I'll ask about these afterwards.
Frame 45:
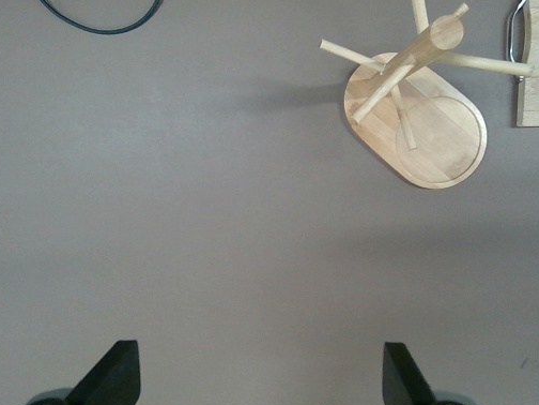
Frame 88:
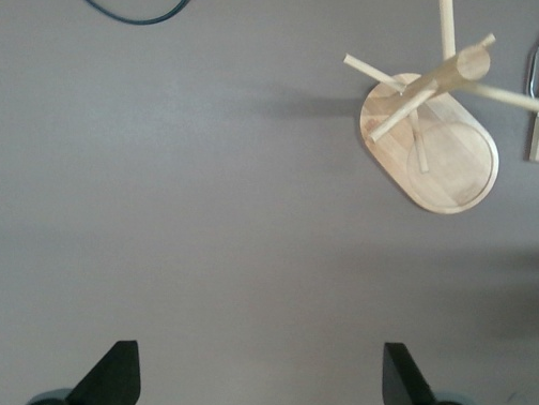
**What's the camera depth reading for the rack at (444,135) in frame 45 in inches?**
22.5

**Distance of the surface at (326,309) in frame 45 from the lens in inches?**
24.6

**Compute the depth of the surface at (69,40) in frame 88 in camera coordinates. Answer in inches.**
23.8

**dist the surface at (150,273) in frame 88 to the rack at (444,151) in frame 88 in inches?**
18.3

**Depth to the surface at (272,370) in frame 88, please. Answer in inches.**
25.1

